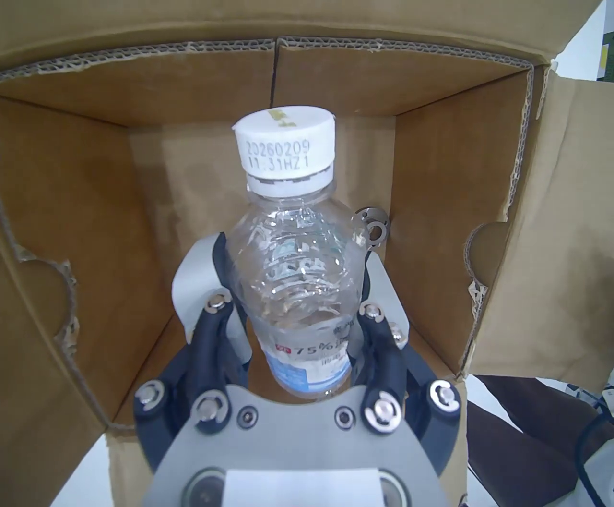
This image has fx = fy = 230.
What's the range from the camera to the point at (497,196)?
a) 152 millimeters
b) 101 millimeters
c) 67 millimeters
a

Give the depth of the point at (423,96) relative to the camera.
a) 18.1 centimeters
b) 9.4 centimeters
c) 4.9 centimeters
a

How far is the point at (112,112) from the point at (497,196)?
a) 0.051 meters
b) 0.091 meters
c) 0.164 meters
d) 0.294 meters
d

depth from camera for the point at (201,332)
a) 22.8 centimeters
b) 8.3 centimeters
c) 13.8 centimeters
b

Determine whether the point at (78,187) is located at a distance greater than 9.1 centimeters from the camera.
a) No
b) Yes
b

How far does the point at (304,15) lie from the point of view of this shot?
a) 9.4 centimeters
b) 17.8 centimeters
a

